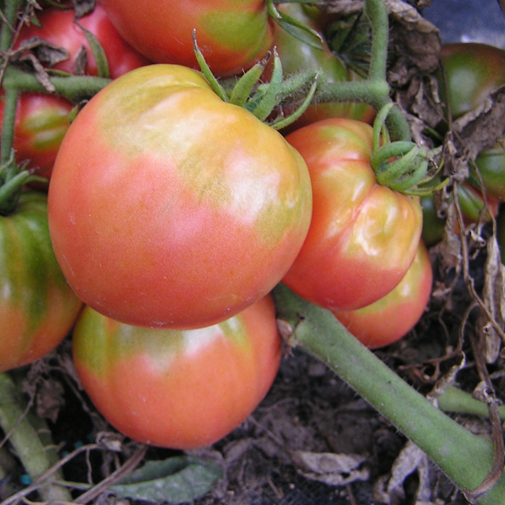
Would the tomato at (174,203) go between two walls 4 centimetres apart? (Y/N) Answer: N.
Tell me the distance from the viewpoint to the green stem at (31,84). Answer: Around 27.9 centimetres.
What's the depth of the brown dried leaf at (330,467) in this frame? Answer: Around 30.1 centimetres.
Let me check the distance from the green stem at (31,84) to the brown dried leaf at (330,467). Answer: Around 19.5 centimetres.
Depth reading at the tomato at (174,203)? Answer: Around 20.5 centimetres.
